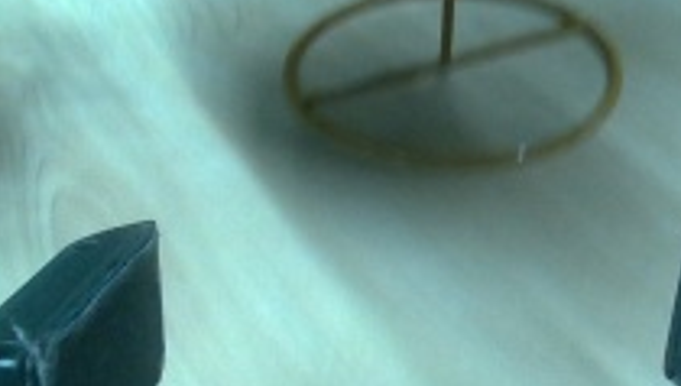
Prompt: Nearer to camera: pixel (358, 371), or pixel (40, 105)?
Response: Pixel (358, 371).

Prompt: What is the direct line distance between pixel (494, 40) and pixel (192, 115)?
Response: 15.6 cm.

Prompt: Say how far pixel (40, 105) is from pixel (419, 47).
Response: 19.0 cm.

Prompt: From the camera, how far is pixel (419, 47)?
Response: 36.3 cm.

